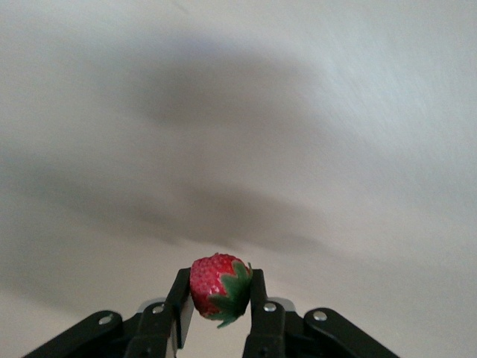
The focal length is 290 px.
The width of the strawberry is 3 centimetres.
